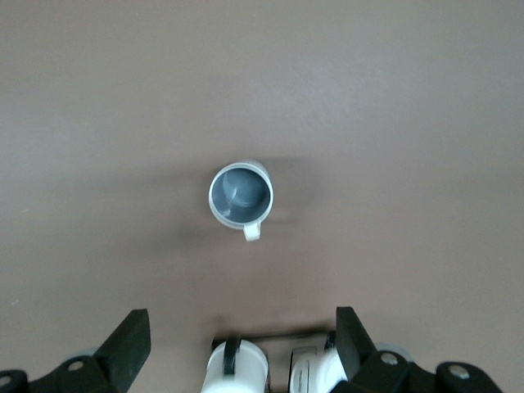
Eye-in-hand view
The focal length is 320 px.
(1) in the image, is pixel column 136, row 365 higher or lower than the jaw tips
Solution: lower
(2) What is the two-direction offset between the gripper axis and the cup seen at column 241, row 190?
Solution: left: 2.2 centimetres / up: 3.2 centimetres
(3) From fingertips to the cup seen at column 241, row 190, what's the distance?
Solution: 34.0 centimetres
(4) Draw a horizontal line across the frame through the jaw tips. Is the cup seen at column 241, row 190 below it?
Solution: no
